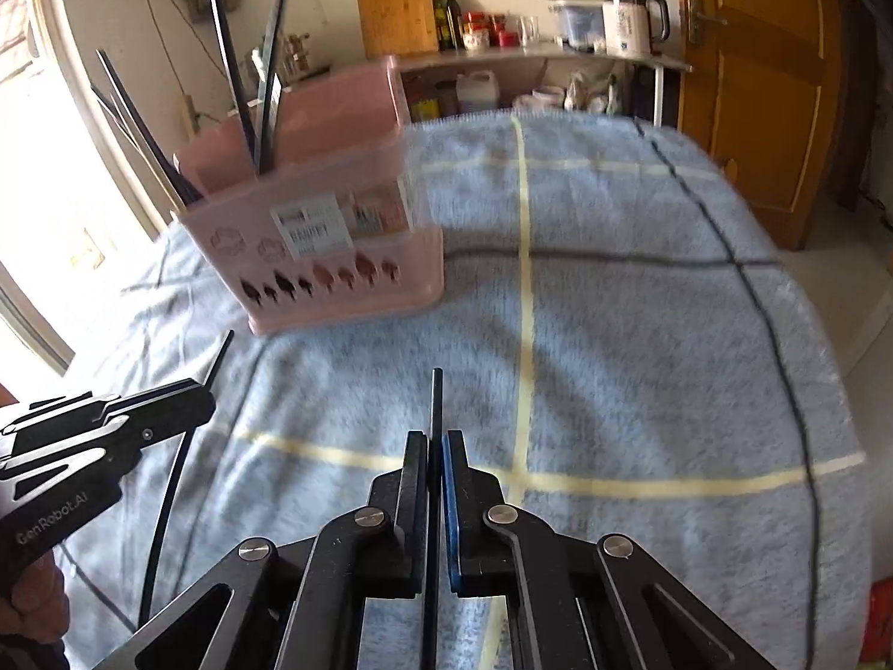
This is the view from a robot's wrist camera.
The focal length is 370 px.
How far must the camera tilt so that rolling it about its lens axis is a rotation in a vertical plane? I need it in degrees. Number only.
49
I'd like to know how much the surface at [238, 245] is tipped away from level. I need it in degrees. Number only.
88
